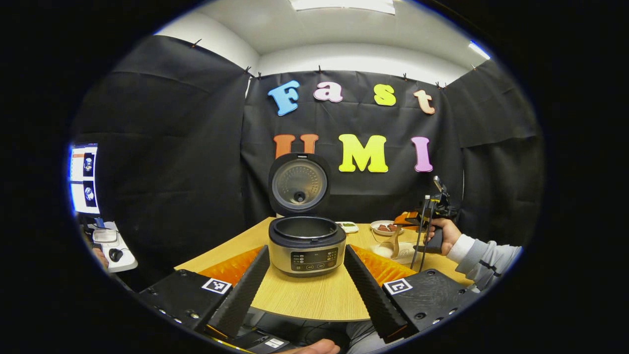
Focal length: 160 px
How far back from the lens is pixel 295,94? 105.8cm.
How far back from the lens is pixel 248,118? 104.9cm.
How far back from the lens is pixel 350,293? 28.3cm.
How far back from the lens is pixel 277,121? 106.7cm.
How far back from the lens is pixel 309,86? 105.7cm.
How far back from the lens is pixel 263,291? 28.2cm.
